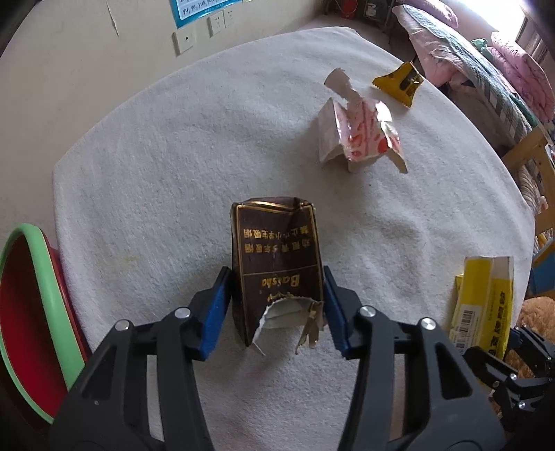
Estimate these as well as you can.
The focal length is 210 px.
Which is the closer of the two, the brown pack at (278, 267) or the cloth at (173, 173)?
the brown pack

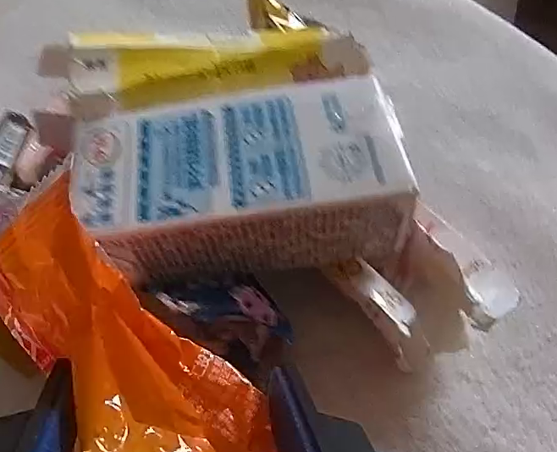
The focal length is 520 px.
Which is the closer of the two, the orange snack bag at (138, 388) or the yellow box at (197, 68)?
the orange snack bag

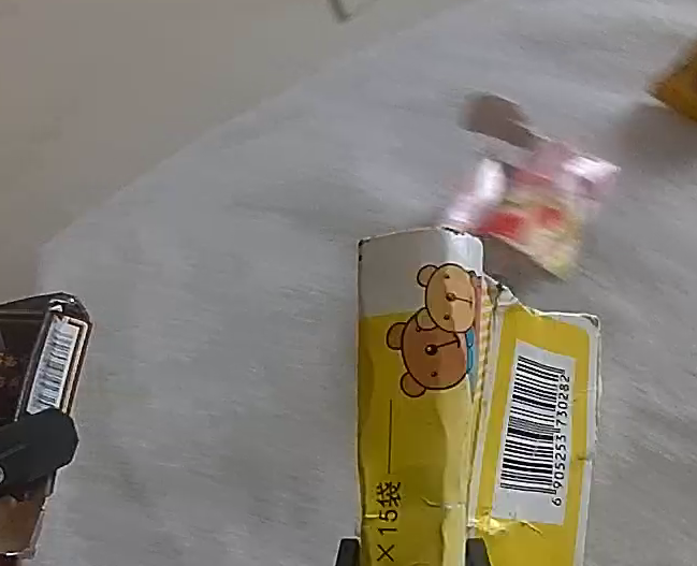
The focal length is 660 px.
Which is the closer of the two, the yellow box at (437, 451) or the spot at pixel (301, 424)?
the yellow box at (437, 451)

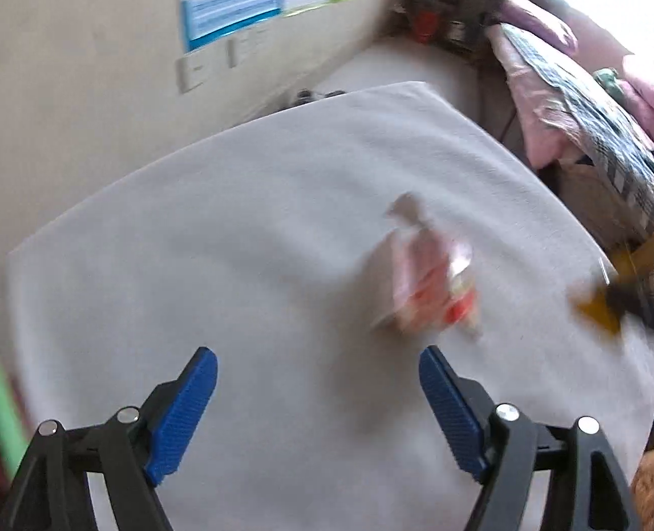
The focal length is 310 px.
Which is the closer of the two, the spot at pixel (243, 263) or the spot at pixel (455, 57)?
the spot at pixel (243, 263)

